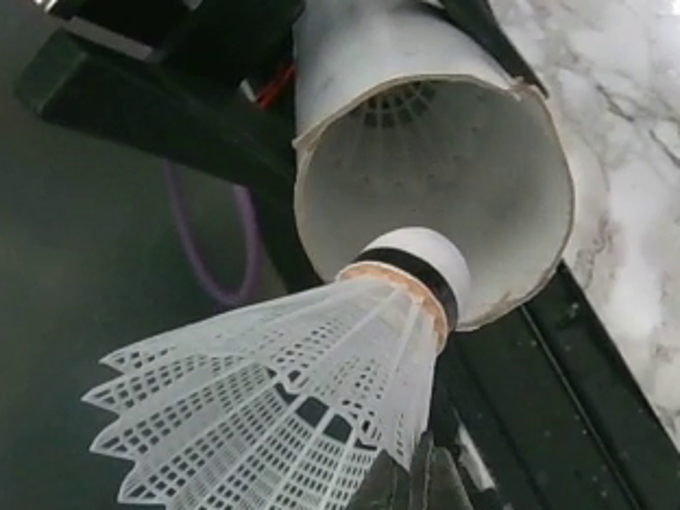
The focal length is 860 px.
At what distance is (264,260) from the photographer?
566 mm

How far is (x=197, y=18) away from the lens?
25.8 centimetres

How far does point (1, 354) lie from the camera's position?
0.681 metres

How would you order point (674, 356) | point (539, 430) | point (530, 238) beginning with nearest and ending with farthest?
point (530, 238) < point (674, 356) < point (539, 430)

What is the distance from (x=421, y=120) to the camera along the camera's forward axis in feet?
0.845

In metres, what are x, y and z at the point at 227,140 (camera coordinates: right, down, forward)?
(-0.030, -0.031, 0.249)

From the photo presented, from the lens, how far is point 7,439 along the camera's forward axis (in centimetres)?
66.3

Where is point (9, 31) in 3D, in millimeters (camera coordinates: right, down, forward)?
(-258, -175, 736)

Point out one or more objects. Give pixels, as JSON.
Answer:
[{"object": "shuttlecock", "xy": [275, 434]}]

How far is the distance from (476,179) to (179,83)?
84mm

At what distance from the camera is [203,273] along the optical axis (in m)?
0.588

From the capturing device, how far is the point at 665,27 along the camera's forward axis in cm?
45.9

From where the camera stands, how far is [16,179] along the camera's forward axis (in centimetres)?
70.3

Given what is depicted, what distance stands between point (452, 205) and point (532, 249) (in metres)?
0.033

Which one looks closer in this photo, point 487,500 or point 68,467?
point 487,500

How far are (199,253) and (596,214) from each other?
0.884 feet

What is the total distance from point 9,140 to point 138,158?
0.137 m

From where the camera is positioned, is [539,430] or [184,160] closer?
[184,160]
